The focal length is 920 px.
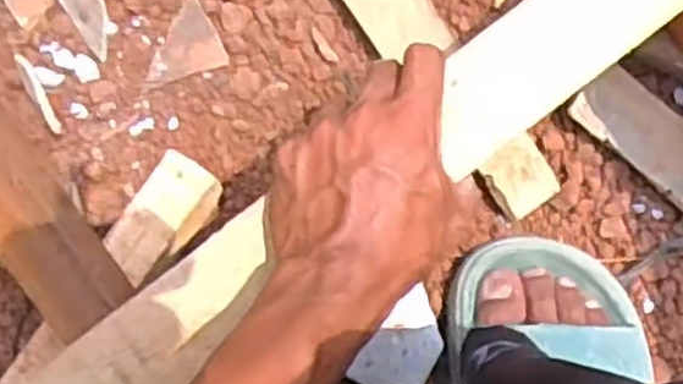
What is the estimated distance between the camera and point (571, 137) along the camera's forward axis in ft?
1.965

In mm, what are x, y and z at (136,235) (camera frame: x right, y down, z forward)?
(-126, 28, 591)

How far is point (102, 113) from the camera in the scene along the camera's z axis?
640 millimetres

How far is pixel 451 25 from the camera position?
619 millimetres

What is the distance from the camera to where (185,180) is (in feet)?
1.956

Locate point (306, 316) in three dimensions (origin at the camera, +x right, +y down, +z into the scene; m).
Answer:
(-0.014, 0.053, 0.397)

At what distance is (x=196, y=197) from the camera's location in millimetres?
595

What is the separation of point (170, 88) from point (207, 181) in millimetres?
81

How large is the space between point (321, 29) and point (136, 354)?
25.2 cm

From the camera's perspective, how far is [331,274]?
417 mm

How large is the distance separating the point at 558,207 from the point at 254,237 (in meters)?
0.224

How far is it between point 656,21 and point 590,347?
0.194 metres

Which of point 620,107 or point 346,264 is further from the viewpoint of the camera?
point 620,107

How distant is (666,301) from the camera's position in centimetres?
59.2

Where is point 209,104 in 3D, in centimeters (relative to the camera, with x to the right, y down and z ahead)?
(-8.7, -5.8, 63.6)

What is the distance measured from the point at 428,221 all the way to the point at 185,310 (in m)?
0.136

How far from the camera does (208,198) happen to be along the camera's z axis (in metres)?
0.612

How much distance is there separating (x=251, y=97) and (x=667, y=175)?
0.278 meters

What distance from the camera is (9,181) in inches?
20.60
